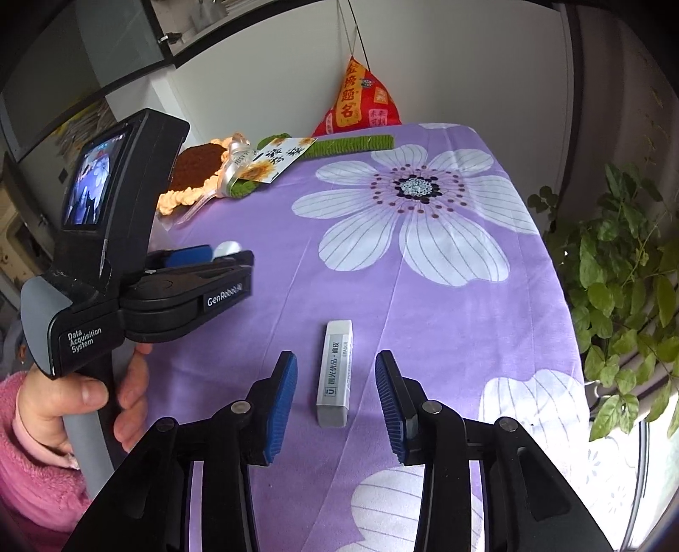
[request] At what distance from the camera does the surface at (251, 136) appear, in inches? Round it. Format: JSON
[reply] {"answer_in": 24}
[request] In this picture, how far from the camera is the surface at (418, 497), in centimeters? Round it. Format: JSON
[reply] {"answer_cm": 9}
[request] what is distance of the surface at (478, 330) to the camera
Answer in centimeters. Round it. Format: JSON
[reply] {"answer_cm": 14}
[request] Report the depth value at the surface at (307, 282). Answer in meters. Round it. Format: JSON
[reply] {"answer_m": 0.20}
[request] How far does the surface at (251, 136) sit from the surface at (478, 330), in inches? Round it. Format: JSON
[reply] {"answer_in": 29}
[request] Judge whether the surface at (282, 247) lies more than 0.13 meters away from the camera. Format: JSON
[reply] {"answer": true}
